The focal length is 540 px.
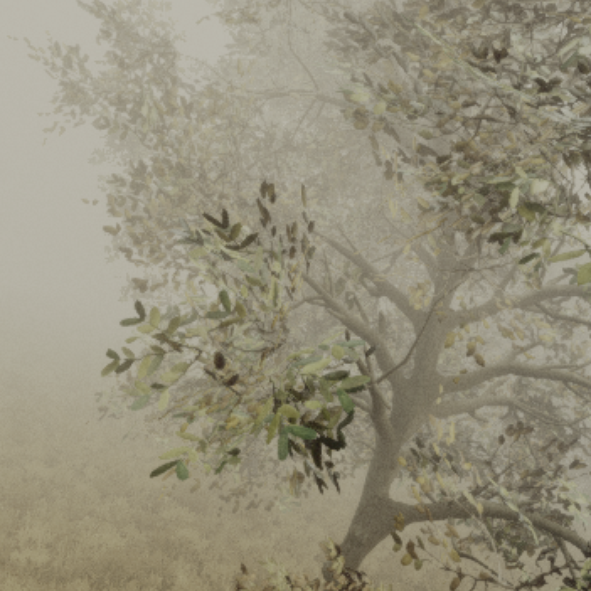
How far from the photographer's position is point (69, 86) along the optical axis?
31.8 ft

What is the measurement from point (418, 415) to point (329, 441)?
5.27 meters

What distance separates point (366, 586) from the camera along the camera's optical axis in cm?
598

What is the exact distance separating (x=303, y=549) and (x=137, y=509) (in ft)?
11.9

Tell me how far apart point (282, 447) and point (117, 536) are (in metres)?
8.02

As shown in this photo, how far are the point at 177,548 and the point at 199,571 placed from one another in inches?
23.9

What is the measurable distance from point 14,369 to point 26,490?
1116cm

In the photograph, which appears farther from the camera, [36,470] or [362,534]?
[36,470]

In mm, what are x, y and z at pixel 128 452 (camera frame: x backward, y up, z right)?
(-15632, -4085, -4454)

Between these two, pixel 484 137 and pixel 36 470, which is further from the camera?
pixel 36 470

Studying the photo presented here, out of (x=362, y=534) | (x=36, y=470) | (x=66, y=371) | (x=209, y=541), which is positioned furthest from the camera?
(x=66, y=371)

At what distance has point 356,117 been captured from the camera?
538 centimetres

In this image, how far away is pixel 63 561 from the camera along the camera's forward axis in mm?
9587

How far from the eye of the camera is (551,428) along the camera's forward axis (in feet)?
36.3

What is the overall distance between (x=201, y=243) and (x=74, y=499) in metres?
9.29

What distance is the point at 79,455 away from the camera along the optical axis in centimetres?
1401

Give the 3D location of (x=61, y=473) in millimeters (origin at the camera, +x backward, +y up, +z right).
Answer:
(-12205, -3600, -4843)

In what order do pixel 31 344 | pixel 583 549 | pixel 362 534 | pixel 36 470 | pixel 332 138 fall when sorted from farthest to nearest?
pixel 31 344
pixel 36 470
pixel 332 138
pixel 362 534
pixel 583 549

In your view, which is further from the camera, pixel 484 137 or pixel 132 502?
pixel 132 502

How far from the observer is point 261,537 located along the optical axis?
39.6 feet
